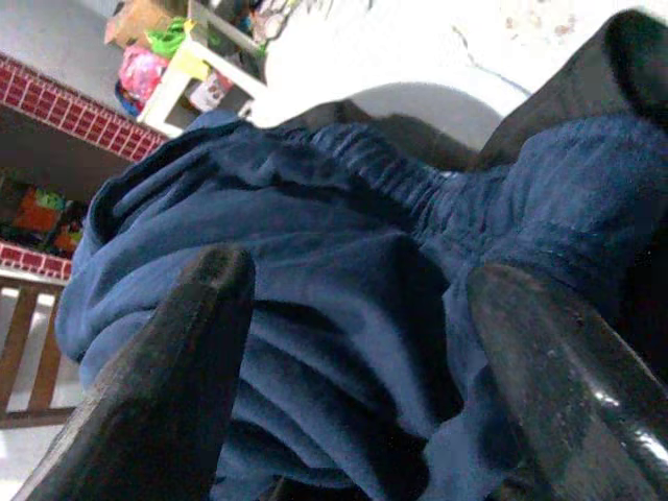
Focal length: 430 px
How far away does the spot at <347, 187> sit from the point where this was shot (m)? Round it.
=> Estimated at 0.22 metres.
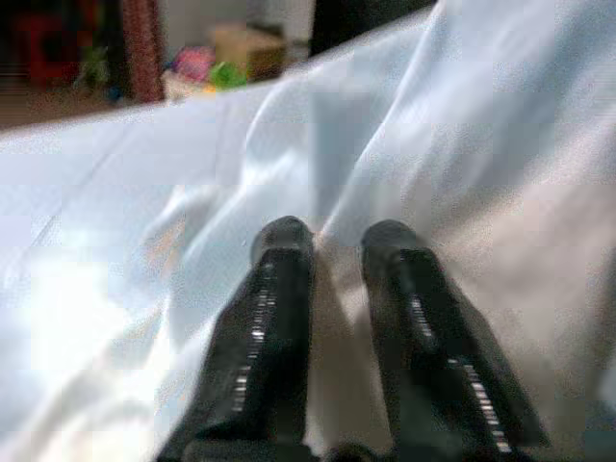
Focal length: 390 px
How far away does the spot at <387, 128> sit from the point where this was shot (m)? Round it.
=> Estimated at 0.11 metres.
